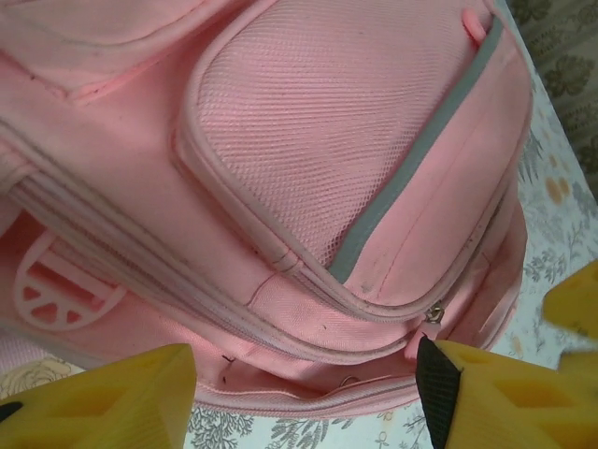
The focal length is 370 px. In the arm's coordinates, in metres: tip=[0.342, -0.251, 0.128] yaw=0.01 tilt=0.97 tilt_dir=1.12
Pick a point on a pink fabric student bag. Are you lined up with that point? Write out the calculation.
Pink fabric student bag: pixel (271, 184)
Going straight down, the gripper lands at: (216, 363)
Error right in the picture ≈ -0.002 m
Error up in the picture ≈ 0.059 m
Picture right, in the arm's axes = (cos(yaw), sin(yaw)) = (cos(0.01), sin(0.01)) = (1.000, 0.010)
Picture up, in the arm's axes = (-sin(yaw), cos(yaw)) = (-0.010, 1.000)
Move = error right × picture right + error up × picture up = -0.002 × (1.000, 0.010) + 0.059 × (-0.010, 1.000) = (-0.003, 0.059) m
New position = tip + move = (0.342, -0.251) + (-0.003, 0.059) = (0.339, -0.192) m
Distance to move = √((-0.003)² + 0.059²) = 0.059 m
Lined up (within 0.02 m)? 0.059 ≥ 0.02, so no
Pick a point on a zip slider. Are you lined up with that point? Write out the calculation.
Zip slider: pixel (431, 326)
Going straight down, the gripper lands at: (216, 363)
Error right in the picture ≈ 0.106 m
Error up in the picture ≈ 0.017 m
Picture right, in the arm's axes = (cos(yaw), sin(yaw)) = (cos(0.01), sin(0.01)) = (1.000, 0.010)
Picture up, in the arm's axes = (-sin(yaw), cos(yaw)) = (-0.010, 1.000)
Move = error right × picture right + error up × picture up = 0.106 × (1.000, 0.010) + 0.017 × (-0.010, 1.000) = (0.106, 0.018) m
New position = tip + move = (0.342, -0.251) + (0.106, 0.018) = (0.448, -0.233) m
Distance to move = √(0.106² + 0.018²) = 0.108 m
Lined up (within 0.02 m)? 0.108 ≥ 0.02, so no
